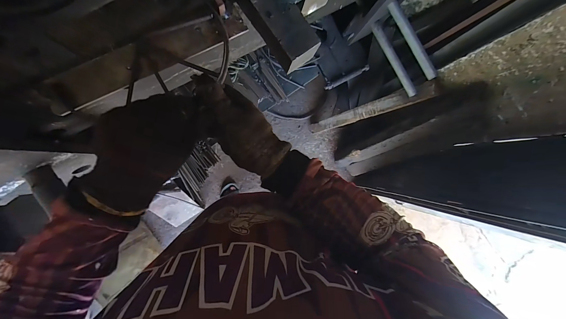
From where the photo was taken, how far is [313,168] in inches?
12.75

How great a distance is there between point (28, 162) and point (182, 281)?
0.28 metres

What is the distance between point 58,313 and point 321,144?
1205 millimetres

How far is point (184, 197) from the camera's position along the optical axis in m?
1.06

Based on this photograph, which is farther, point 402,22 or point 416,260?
point 402,22

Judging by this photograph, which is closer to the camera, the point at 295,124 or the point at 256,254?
the point at 256,254

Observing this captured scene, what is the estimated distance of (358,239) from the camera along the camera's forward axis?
301 millimetres

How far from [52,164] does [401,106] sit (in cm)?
99.9

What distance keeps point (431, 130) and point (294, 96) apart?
26.55 inches

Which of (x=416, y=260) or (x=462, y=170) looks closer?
(x=416, y=260)

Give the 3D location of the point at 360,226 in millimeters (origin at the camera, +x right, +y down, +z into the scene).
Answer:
(98, 85, 303)

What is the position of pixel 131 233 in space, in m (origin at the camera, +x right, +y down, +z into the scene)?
(-0.711, 0.349, 1.127)

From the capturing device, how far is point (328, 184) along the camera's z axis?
319 mm

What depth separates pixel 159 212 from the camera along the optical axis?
1040mm

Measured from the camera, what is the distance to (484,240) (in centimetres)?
151.7

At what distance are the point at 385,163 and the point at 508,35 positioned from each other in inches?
25.29

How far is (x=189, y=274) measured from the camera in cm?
22.6

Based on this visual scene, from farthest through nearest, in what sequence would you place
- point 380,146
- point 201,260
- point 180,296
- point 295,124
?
point 295,124 → point 380,146 → point 201,260 → point 180,296

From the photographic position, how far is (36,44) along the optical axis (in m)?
0.53

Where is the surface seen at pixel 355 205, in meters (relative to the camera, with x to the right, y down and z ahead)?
(0.094, 0.060, 0.310)

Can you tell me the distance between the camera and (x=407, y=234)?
0.956 feet

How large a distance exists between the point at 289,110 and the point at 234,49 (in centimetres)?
86.1

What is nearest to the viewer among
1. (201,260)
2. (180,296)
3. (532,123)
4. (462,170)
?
(180,296)
